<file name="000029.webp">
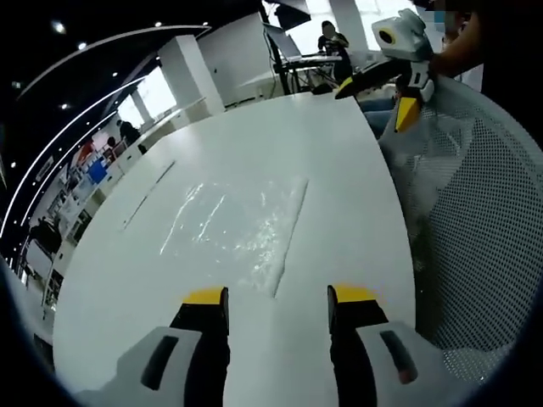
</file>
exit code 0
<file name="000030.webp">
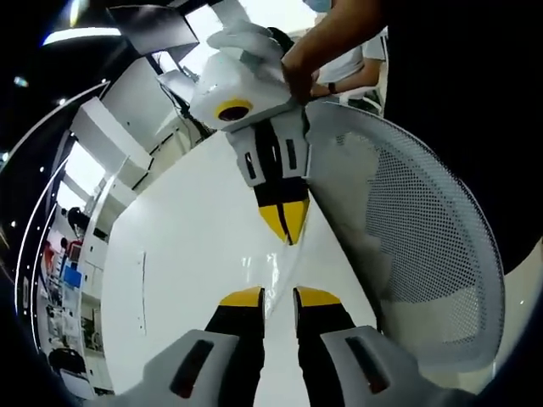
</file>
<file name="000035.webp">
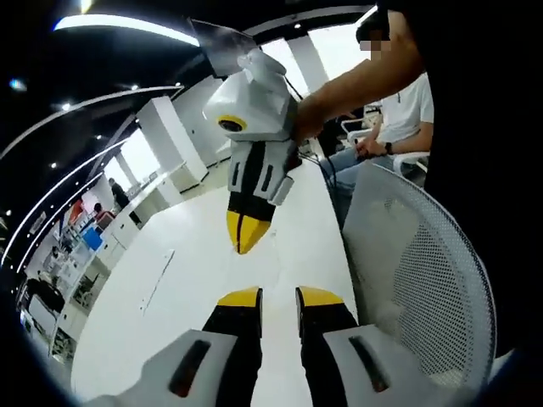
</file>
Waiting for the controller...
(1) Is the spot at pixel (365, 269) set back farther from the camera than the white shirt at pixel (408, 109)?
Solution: No
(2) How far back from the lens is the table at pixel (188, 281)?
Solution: 17.3 inches
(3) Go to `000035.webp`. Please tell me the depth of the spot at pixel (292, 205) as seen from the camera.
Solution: 21.7 inches
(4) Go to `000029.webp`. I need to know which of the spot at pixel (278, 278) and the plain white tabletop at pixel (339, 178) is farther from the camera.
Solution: The plain white tabletop at pixel (339, 178)
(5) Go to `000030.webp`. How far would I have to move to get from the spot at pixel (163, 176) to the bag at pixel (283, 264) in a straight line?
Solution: 30.9 inches
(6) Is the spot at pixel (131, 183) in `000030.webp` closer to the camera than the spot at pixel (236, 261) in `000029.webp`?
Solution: No
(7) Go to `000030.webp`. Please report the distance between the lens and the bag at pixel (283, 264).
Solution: 11.9 inches
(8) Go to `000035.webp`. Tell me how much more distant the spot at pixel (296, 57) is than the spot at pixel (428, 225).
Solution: 127.1 inches
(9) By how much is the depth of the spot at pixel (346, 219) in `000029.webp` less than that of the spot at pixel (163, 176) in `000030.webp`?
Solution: 22.3 inches
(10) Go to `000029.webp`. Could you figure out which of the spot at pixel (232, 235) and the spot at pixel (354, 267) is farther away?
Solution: The spot at pixel (232, 235)
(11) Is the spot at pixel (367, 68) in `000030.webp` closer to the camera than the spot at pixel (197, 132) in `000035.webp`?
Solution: Yes
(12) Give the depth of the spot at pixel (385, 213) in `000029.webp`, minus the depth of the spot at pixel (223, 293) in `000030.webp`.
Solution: -5.0 inches
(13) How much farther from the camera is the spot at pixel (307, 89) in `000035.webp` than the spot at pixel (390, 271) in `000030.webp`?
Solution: 143.4 inches
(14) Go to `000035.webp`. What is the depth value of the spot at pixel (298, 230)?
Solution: 17.7 inches
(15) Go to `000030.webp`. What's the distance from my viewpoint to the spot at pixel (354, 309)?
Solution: 8.5 inches
